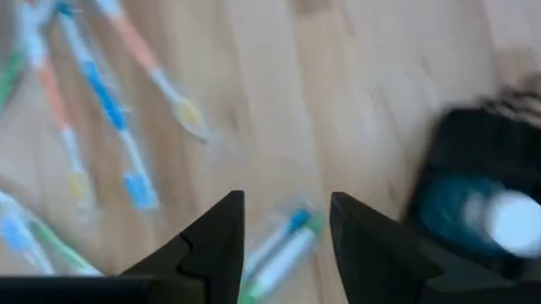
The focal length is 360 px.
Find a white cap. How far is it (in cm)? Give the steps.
Location: (519, 225)
Edge pixels: (502, 246), (537, 203)
Size in the image = sqrt((537 - 502)**2 + (246 - 203)**2) = 55 px
Physical size ~ 2.2 cm
Depth = focal length * physical size / size in the image = 360 * 2.2 / 55 = 14.4 cm
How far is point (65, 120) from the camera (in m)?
0.28
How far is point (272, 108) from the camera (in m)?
0.26
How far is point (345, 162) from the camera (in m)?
0.25
